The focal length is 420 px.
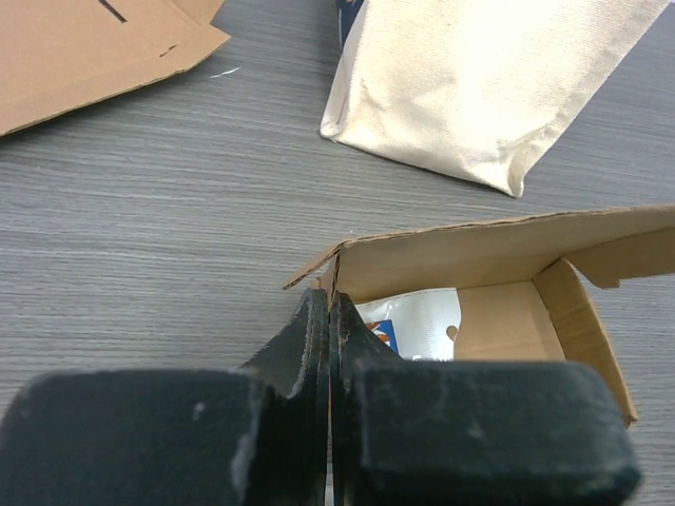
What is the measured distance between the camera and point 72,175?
0.705 feet

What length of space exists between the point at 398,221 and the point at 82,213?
6.81 inches

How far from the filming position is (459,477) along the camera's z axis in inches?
1.16

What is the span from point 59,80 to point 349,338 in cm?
24.2

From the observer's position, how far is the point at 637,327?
26.4cm

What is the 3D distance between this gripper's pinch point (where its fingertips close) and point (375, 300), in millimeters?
62

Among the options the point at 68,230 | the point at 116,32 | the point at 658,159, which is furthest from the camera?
the point at 658,159

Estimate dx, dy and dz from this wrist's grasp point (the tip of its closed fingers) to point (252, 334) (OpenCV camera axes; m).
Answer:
(-0.038, 0.020, 0.049)

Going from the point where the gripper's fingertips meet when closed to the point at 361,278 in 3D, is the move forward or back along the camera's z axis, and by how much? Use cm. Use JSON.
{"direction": "forward", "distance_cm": 2.4}

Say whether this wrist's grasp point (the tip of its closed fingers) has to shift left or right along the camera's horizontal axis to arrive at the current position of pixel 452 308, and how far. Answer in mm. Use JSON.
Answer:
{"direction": "right", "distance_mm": 61}

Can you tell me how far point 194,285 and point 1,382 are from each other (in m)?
0.083

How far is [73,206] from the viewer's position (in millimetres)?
207

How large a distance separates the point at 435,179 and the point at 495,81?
0.071 m

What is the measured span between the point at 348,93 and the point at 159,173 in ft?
0.390

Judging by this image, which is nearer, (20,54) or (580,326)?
(580,326)

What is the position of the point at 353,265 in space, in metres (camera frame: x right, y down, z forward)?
(0.006, 0.004, 0.152)

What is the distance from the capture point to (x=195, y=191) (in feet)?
0.754

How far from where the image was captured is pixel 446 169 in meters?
0.273

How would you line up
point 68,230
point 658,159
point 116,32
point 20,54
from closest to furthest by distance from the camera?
point 68,230
point 20,54
point 116,32
point 658,159

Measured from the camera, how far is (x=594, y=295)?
0.268m

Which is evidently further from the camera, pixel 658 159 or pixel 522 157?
pixel 658 159

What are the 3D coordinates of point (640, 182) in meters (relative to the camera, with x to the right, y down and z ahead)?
(0.255, -0.061, 0.345)

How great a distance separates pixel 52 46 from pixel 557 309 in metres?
0.328

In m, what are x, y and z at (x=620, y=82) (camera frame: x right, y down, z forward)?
(0.293, -0.179, 0.424)

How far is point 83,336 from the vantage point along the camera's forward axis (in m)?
0.179

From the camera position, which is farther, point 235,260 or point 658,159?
point 658,159

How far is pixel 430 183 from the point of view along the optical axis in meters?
0.280
